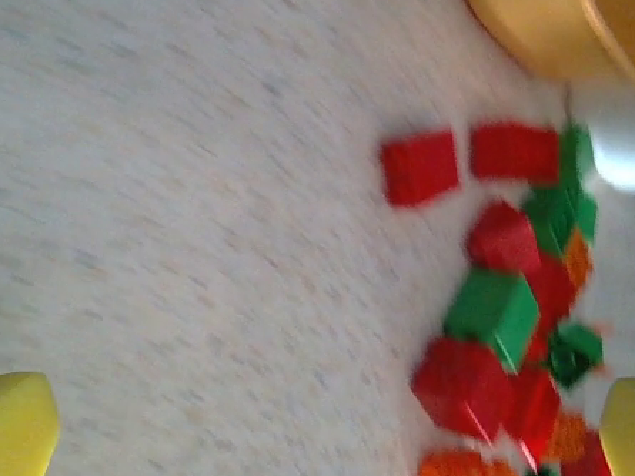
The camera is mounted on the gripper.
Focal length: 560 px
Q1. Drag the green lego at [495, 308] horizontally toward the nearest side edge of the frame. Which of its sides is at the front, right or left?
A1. right

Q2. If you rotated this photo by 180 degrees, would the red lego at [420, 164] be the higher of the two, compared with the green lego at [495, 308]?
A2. no

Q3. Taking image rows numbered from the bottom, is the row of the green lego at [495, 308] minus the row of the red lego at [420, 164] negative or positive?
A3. negative

